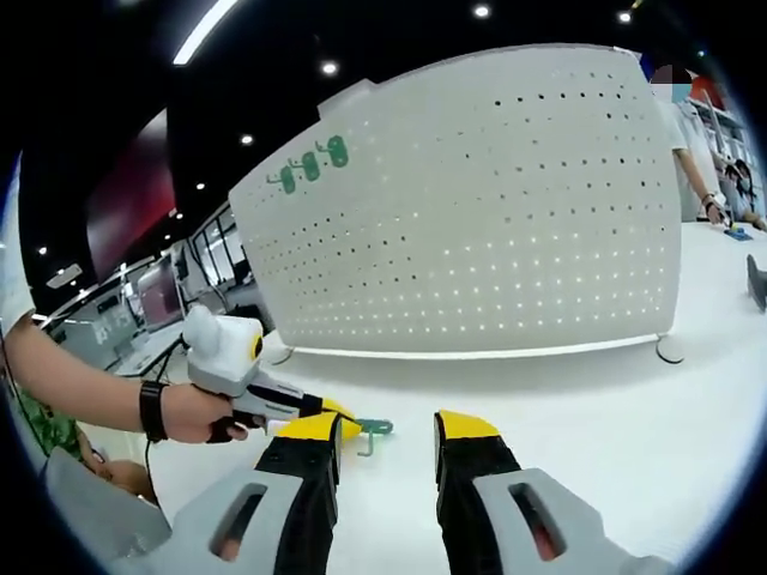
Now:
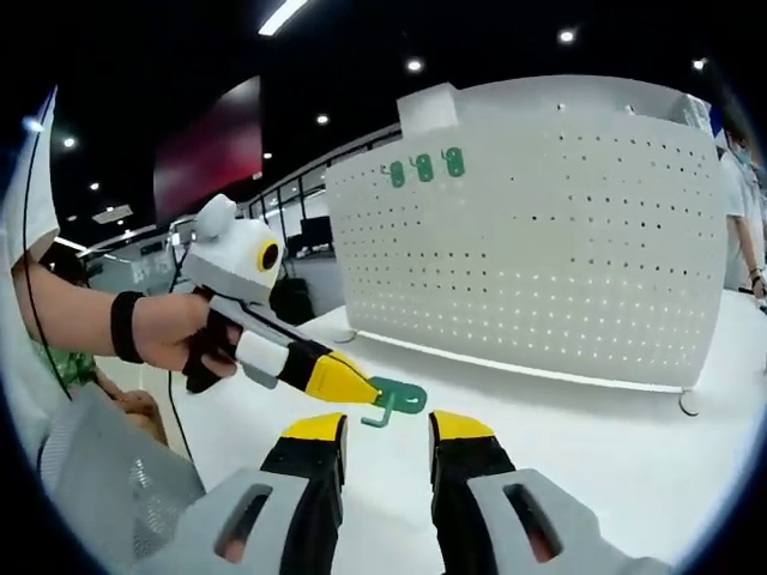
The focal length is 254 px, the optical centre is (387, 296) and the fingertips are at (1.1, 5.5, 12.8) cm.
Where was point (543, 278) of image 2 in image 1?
[477, 248]
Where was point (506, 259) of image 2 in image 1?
[430, 237]
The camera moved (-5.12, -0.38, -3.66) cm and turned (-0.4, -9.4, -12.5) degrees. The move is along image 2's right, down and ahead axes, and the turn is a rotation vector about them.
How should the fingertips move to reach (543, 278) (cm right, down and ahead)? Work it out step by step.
In image 1: (477, 248)
Lens distortion: too large to triangulate
Estimated depth ~ 29.1 cm
Right of the camera ~ 20.7 cm
Down from the camera ~ -2.4 cm
Offset = (right, down, depth) - fingertips = (20.7, -2.4, 29.1) - (1.1, 5.5, 12.8) = (19.6, -7.9, 16.3) cm
Would the fingertips close on that exact spot? no
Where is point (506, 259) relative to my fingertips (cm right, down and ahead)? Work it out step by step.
In image 1: (430, 237)
Lens distortion: too large to triangulate
Estimated depth ~ 31.8 cm
Right of the camera ~ 16.2 cm
Down from the camera ~ -5.1 cm
Offset = (right, down, depth) - fingertips = (16.2, -5.1, 31.8) - (1.1, 5.5, 12.8) = (15.1, -10.6, 19.0) cm
Would the fingertips close on that exact spot? no
